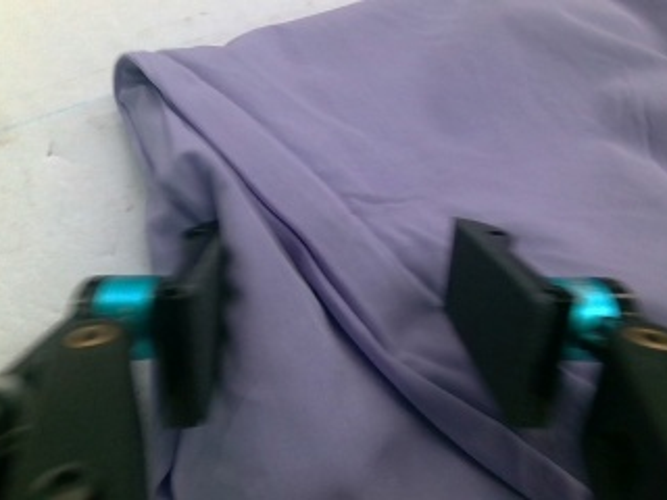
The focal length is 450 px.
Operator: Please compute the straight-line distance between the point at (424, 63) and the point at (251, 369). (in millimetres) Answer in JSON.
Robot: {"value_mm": 119}
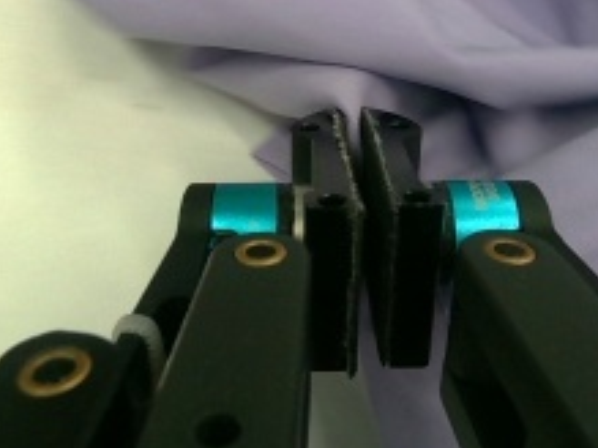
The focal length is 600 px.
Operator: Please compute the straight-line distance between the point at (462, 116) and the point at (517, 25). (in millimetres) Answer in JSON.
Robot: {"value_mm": 21}
